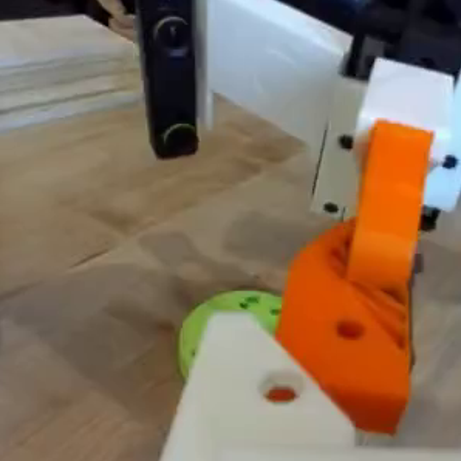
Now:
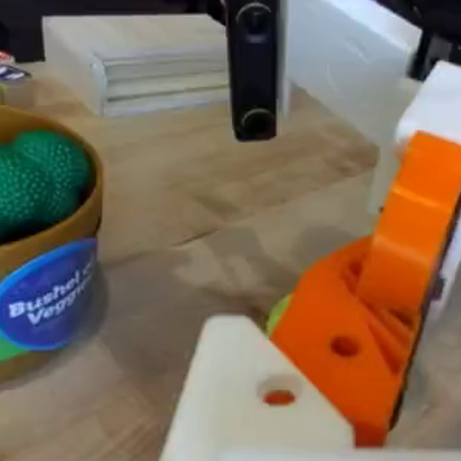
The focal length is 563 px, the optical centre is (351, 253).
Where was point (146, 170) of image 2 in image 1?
[31, 189]
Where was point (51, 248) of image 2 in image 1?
out of view
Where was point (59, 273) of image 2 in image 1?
out of view
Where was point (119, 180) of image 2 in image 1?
[1, 203]
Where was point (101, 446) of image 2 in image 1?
out of view
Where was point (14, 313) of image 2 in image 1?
out of view
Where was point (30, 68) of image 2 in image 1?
out of view
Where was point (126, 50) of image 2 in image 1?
out of view
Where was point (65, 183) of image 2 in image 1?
out of view
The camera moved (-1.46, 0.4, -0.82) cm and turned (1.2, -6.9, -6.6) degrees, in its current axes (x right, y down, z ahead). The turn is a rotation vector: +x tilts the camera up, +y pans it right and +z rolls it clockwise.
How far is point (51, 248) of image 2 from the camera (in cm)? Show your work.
Same point in image 1: out of view, so can't triangulate
Depth: about 25.3 cm
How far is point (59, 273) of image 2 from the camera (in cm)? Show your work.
Same point in image 1: out of view, so can't triangulate
Depth: about 26.8 cm
